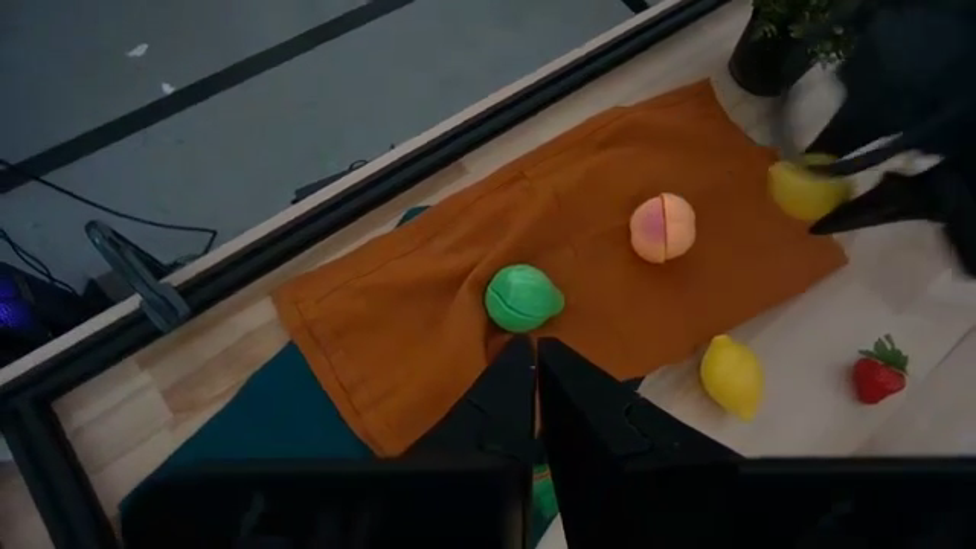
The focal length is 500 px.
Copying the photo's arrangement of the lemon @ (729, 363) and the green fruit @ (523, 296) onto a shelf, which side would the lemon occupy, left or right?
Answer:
right
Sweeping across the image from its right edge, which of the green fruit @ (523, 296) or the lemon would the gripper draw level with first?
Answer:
the lemon
